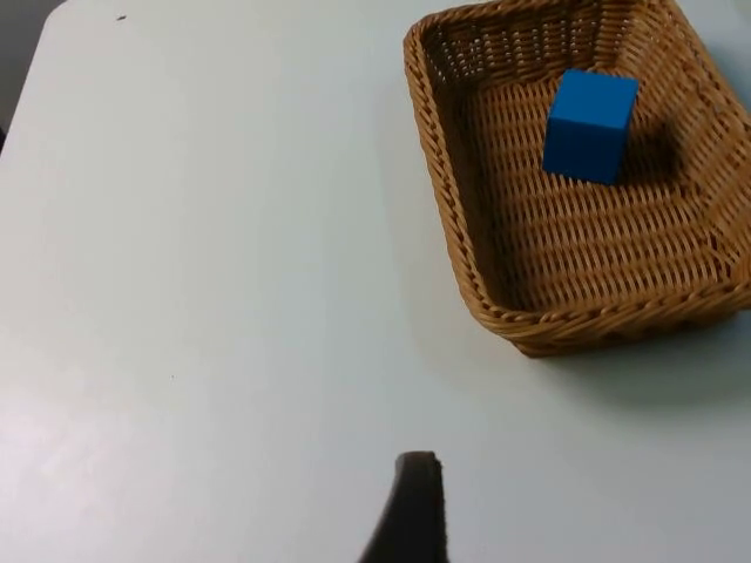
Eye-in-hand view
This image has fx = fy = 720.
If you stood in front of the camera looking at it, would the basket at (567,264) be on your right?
no
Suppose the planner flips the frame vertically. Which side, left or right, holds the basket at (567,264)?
right
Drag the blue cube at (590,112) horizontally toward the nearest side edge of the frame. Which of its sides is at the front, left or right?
right
